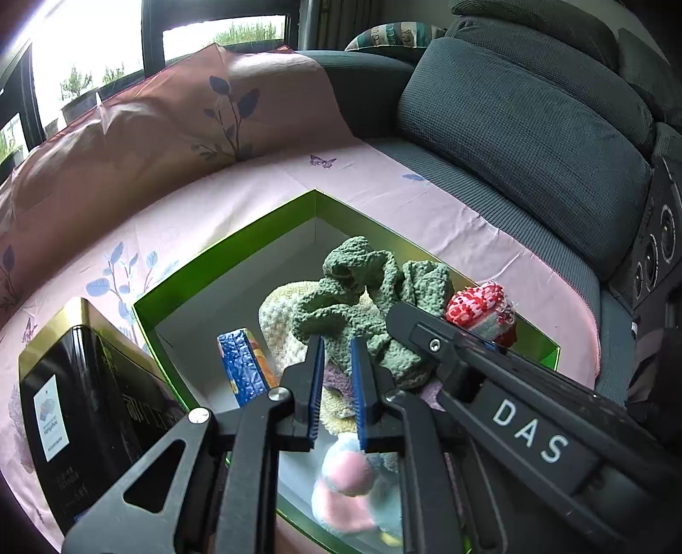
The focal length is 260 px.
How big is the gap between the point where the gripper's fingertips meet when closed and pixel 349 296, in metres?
0.027

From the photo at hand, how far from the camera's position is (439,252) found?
31.5cm

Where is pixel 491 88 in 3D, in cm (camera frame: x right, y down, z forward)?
(33.9, -43.1, 39.8)

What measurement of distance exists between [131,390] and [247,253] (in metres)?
0.153

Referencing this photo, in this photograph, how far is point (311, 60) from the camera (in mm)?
428

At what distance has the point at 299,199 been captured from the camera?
0.779 feet

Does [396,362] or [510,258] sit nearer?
[396,362]

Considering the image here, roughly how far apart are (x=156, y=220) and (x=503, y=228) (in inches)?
21.99

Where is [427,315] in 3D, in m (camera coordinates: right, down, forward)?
(0.036, 0.015, 0.105)

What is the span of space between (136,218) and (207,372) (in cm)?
30.0

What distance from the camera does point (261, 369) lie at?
15.0cm

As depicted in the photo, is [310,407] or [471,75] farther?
[471,75]

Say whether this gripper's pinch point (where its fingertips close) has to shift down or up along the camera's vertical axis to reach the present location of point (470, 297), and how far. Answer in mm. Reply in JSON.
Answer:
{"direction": "up", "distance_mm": 22}

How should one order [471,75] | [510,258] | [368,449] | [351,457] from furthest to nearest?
1. [471,75]
2. [510,258]
3. [351,457]
4. [368,449]

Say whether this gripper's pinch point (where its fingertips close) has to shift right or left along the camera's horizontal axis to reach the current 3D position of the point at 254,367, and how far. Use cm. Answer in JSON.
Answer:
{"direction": "left", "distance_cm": 5.4}

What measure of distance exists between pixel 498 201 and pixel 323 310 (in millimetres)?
491

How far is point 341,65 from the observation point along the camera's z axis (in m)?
0.460

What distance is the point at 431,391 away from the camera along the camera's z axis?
0.110 meters

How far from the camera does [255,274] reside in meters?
0.244

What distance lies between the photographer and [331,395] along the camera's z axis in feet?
0.462

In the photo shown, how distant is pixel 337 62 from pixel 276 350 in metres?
0.628

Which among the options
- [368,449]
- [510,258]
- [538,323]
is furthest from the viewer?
[510,258]

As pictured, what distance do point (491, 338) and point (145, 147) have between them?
533mm

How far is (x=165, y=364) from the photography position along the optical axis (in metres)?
0.133

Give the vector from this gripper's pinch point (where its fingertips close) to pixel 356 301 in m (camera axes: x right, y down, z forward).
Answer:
(0.008, -0.023, 0.007)

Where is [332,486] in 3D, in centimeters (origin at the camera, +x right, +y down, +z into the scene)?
(-0.5, 10.8, 10.4)
